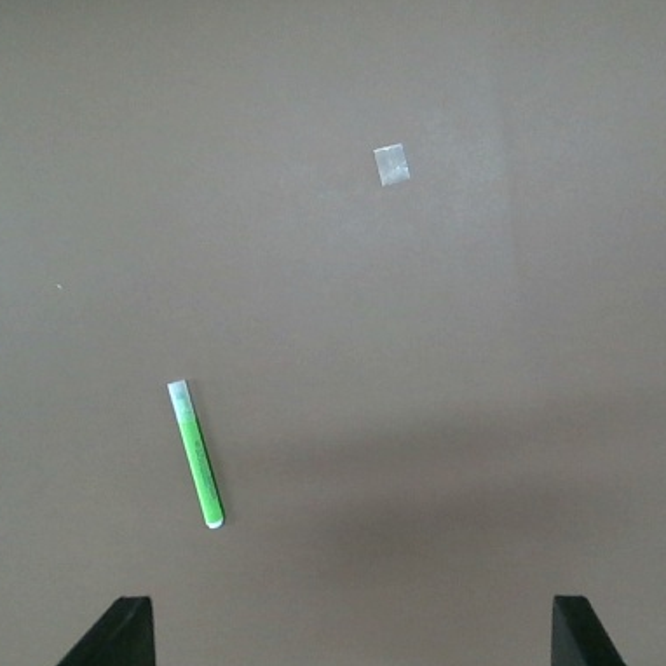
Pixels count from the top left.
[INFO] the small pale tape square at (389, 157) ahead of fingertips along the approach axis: 40.8 cm.
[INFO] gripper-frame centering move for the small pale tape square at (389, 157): Right by 0.3 cm / up by 19.0 cm.
